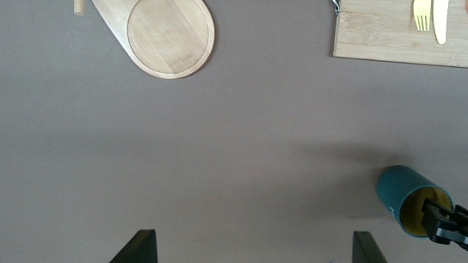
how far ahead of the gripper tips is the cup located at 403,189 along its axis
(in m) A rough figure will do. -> That'd be 0.31 m.
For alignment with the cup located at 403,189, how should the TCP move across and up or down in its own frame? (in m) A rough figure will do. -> Move 0.19 m right and 0.06 m down.
